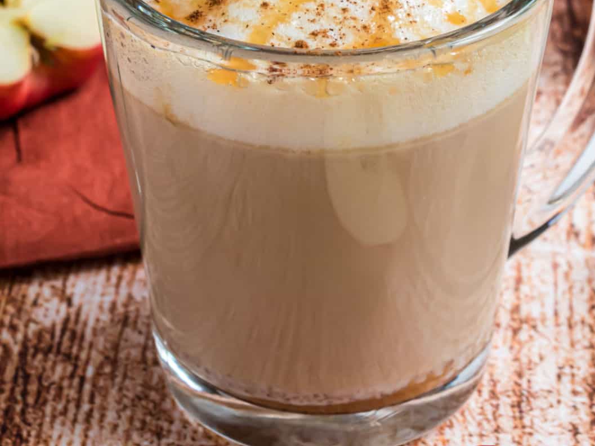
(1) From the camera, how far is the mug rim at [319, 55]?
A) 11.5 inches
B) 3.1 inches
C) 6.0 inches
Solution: A
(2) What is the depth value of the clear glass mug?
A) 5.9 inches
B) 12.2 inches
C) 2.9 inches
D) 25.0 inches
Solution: B
